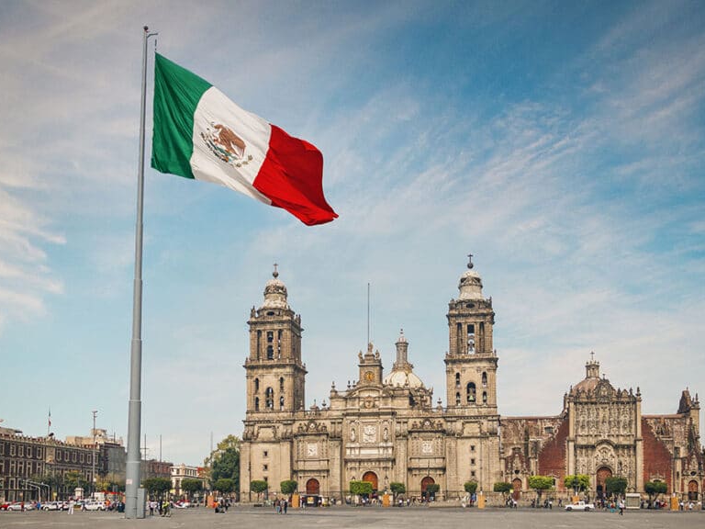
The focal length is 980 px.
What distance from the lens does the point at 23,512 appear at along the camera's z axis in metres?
62.9

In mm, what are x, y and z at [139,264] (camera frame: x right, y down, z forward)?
(-3755, -9, 17343)

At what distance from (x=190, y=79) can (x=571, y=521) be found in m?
41.0

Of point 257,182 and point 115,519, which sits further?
point 115,519

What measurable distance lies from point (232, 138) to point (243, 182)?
0.84 meters

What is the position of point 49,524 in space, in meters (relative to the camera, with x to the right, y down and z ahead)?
(-9.55, 8.19, 30.95)

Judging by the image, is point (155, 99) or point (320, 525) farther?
point (320, 525)

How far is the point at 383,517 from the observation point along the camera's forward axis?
52976 mm

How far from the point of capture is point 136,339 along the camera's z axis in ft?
55.8

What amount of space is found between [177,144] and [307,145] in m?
2.45

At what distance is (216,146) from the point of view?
709 inches

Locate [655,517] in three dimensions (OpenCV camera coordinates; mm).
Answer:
(18648, 15544, 59579)

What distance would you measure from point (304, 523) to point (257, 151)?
87.5 feet

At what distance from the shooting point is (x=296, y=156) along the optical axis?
18483 mm

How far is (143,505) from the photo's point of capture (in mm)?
17468

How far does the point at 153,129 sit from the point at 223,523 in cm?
2196

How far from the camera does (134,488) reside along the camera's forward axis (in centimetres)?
1698

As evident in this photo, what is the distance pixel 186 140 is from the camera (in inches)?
705

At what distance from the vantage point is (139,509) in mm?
17265

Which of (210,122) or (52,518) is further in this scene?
(52,518)

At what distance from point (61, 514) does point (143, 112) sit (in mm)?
37053

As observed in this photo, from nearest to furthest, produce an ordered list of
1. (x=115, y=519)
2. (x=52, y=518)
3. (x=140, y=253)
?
(x=140, y=253), (x=115, y=519), (x=52, y=518)

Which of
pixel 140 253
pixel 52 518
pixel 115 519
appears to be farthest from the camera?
pixel 52 518
